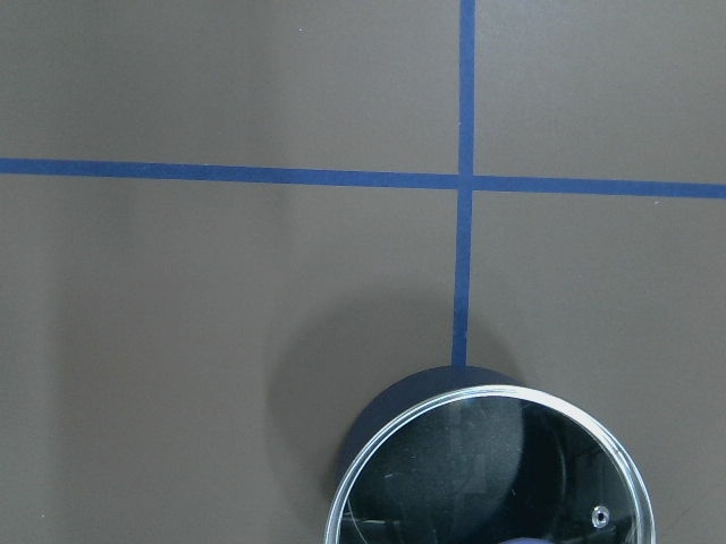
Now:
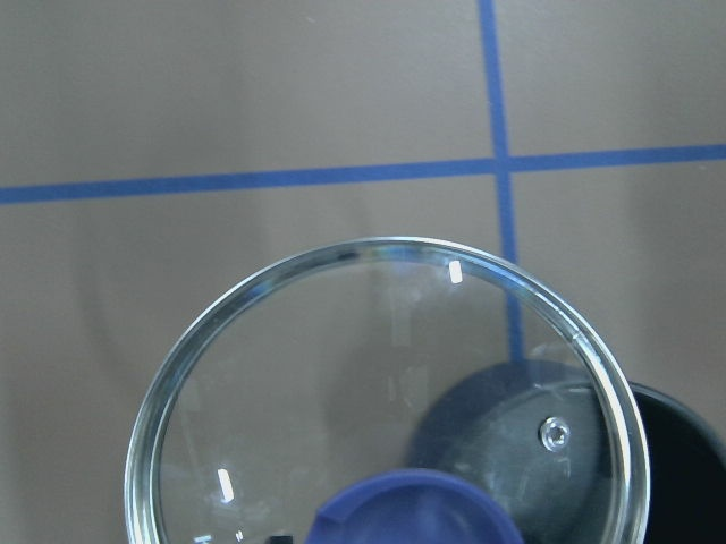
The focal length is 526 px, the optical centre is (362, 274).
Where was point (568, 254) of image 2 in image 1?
[520, 272]
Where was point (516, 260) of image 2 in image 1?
[470, 273]
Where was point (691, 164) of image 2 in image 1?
[644, 199]
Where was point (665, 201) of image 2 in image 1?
[616, 231]
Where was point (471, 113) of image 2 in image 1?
[441, 131]
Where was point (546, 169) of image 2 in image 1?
[506, 190]
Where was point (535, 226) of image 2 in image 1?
[492, 242]
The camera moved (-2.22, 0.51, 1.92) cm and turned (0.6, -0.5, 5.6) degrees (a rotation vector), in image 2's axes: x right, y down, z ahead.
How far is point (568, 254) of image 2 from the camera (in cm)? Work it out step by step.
Same point in image 1: (520, 272)
Lens distortion: small
Without the rotation = (520, 272) rotated by (-0.6, 0.5, -5.6) degrees = (524, 262)
Parallax in x = 524 - 568 = -44 px
Pixels from centre = 524 - 362 = 162 px
Depth = (focal length × move right - pixels from centre × move ahead) / parallax = (526 × (-2.22) - 162 × 1.92) / (-44) = (-1167.72 - 311.04) / (-44) = -1478.76 / (-44) = 33.6 cm
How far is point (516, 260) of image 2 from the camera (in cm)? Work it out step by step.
Same point in image 1: (470, 273)
Lens distortion: small
Without the rotation = (470, 273) rotated by (-0.6, 0.5, -5.6) degrees = (474, 268)
Parallax in x = 474 - 516 = -42 px
Pixels from centre = 474 - 362 = 112 px
Depth = (focal length × move right - pixels from centre × move ahead) / parallax = (526 × (-2.22) - 112 × 1.92) / (-42) = (-1167.72 - 215.04) / (-42) = -1382.76 / (-42) = 32.9 cm
